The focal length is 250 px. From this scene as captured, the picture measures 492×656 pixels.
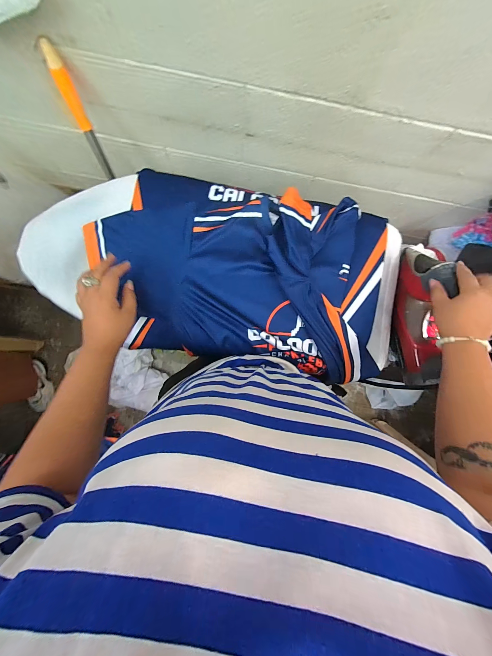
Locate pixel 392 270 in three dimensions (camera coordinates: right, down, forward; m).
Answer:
(0.301, -0.117, 0.505)

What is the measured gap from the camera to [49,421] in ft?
1.02

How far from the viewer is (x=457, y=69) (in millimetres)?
375

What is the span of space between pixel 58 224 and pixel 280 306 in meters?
0.48

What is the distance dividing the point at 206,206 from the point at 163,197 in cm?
8.3

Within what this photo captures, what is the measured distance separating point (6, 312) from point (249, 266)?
1.30 meters

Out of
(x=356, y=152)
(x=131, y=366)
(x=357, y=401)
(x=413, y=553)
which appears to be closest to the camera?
(x=413, y=553)

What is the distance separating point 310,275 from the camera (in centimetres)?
47.1

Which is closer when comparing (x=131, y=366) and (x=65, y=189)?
(x=65, y=189)

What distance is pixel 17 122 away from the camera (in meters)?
0.67

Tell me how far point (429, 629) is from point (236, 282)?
443 millimetres

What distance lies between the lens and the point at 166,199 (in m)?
0.47

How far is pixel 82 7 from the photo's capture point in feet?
1.22

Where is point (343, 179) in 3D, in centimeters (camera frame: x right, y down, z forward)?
(25.5, -38.8, 64.2)

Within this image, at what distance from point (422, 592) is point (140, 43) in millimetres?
708

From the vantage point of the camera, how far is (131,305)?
0.40m

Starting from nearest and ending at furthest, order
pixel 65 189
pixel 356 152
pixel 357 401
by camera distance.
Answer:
pixel 356 152
pixel 65 189
pixel 357 401

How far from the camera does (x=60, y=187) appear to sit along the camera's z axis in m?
0.89

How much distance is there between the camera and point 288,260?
465 millimetres

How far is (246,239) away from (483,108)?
1.508ft

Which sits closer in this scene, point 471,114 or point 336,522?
point 336,522

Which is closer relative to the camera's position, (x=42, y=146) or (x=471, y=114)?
(x=471, y=114)

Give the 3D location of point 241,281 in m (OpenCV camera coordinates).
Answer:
(-0.008, -0.090, 0.478)
